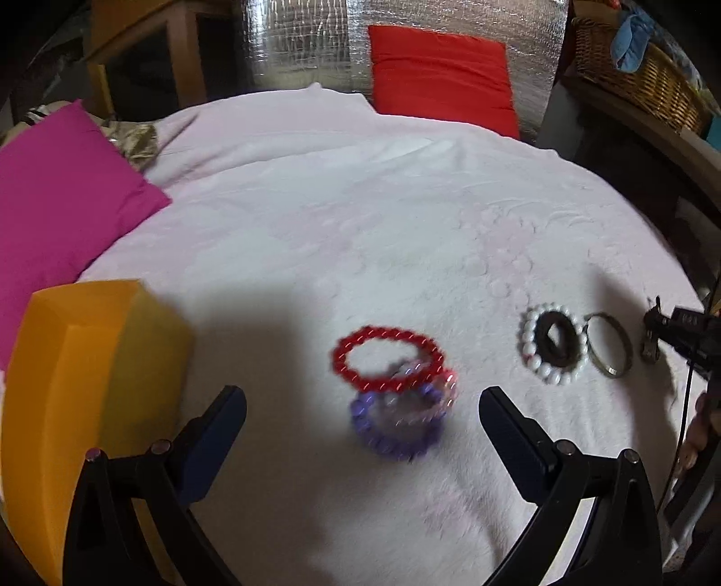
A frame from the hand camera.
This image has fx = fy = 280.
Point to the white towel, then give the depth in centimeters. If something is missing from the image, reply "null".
<361, 226>, 23.7 cm
